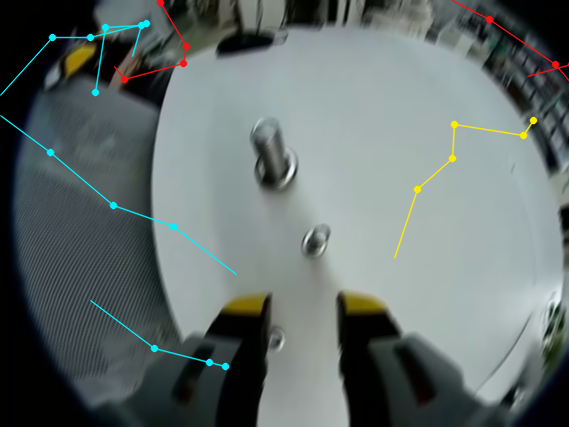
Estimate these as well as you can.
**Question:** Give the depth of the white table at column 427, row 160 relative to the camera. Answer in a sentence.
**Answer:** The z-distance from the camera to the white table at column 427, row 160 is 0.176 m.

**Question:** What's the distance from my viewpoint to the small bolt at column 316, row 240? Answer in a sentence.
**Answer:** Judging by eye, the small bolt at column 316, row 240 is 0.143 m from the camera.

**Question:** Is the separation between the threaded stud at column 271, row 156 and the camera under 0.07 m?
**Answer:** No

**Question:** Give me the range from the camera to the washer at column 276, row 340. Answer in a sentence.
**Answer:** Judging by eye, the washer at column 276, row 340 is 0.135 m from the camera.

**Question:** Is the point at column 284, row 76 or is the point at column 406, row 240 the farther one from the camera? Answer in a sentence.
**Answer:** Of the pair the point at column 284, row 76 and the point at column 406, row 240, the one farther out is the point at column 284, row 76.

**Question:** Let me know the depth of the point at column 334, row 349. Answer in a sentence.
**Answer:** Along the camera's viewing axis, the point at column 334, row 349 is 0.133 m out.

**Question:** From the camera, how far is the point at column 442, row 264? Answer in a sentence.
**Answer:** Measured from the camera, the point at column 442, row 264 is 0.146 m away.

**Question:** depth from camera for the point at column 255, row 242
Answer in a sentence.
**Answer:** The camera is separated from the point at column 255, row 242 by 0.159 m.

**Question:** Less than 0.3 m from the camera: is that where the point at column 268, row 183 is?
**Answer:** Yes

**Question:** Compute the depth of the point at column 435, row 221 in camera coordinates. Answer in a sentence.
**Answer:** The depth of the point at column 435, row 221 is 0.158 m.

